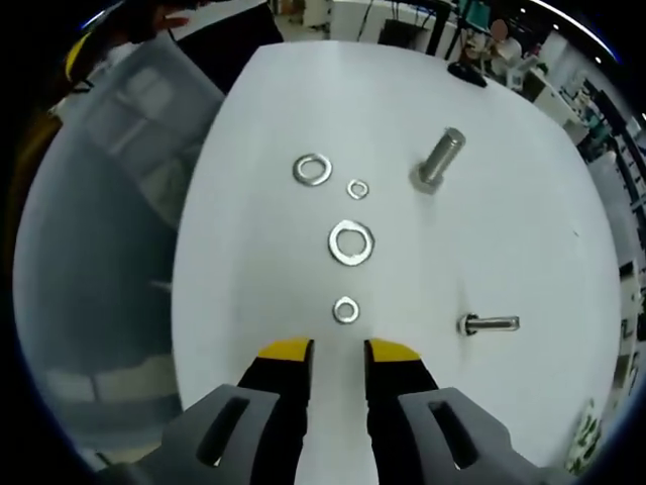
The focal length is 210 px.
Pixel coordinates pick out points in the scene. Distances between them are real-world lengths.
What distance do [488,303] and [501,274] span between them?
0.036m

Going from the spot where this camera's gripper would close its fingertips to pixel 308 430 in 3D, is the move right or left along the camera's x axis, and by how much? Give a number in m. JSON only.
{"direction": "left", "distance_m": 0.021}

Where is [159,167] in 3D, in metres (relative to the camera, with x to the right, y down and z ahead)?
(-0.187, -0.087, 0.168)

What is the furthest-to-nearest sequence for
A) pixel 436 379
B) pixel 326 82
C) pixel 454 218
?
pixel 326 82, pixel 454 218, pixel 436 379

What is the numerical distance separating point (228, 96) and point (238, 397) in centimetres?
33.4

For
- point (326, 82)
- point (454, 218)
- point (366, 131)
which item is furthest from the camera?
point (326, 82)

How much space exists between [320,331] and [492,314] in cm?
15.4

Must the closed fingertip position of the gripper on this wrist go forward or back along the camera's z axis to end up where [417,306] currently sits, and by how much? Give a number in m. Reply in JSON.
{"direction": "forward", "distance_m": 0.024}

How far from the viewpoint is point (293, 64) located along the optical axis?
0.256 m

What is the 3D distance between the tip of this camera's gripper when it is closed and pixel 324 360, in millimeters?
22

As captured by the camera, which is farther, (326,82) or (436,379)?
(326,82)

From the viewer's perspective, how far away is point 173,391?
0.118m

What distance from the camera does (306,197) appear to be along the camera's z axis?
174 millimetres

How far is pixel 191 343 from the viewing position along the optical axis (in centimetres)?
13.2

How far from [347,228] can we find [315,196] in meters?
0.039

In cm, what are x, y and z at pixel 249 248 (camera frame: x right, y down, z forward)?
(-6.3, 0.1, 15.9)

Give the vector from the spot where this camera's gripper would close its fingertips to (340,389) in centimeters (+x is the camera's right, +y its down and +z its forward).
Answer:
(0.3, 4.0, 0.3)

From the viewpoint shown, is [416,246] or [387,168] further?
[387,168]

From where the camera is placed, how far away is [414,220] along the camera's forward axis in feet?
0.561

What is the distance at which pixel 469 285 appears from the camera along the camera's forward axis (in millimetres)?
155

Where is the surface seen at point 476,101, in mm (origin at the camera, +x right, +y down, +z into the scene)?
(272, -270, 259)

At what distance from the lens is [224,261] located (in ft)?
0.507

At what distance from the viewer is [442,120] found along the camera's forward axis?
0.726 ft

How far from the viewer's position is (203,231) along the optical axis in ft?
0.529

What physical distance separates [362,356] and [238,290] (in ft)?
0.337
